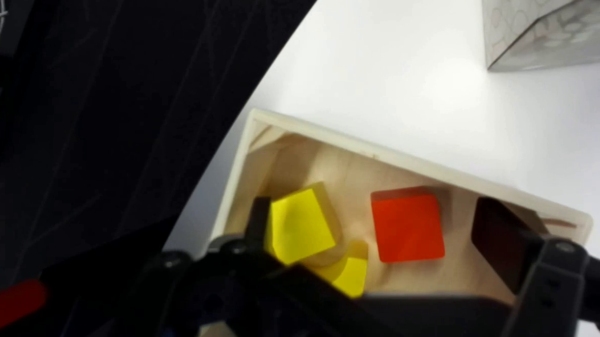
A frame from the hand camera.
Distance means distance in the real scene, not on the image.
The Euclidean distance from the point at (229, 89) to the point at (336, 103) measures thirty-five inches.
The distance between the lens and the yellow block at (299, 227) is seven inches.
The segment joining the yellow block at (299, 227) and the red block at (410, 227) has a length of two inches.
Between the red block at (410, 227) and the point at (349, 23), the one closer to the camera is the red block at (410, 227).
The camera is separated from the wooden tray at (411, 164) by five inches.
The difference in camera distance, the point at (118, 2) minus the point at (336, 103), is thirty-four inches.
